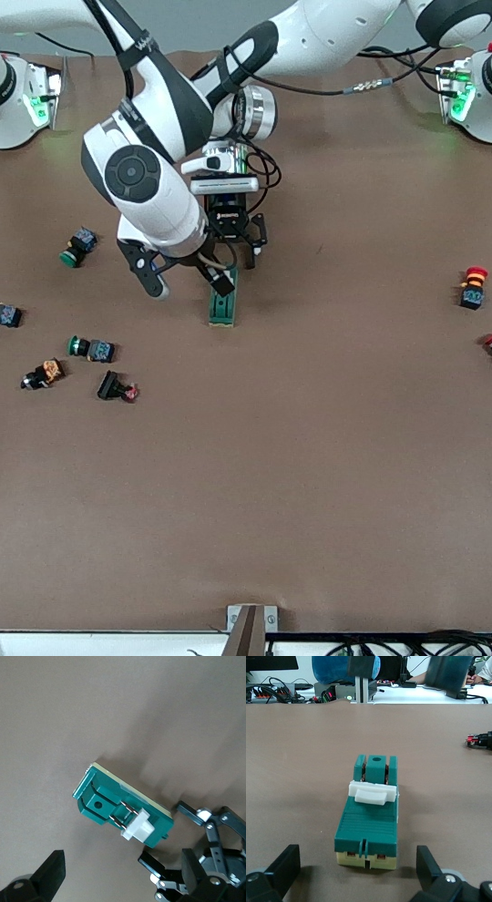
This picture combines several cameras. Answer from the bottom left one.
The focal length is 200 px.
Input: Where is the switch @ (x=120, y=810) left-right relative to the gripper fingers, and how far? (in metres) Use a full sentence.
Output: Relative to the jaws, the side-to-side position of the switch @ (x=120, y=810) is 0.007 m left.
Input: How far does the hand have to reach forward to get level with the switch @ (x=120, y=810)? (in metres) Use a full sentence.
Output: The switch @ (x=120, y=810) lies ahead of the gripper tips, along the gripper axis, by 0.065 m.
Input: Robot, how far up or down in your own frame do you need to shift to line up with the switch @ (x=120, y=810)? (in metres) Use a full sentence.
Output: The up/down move of the end effector in its own frame that lines it up with the switch @ (x=120, y=810) is 0.018 m up.
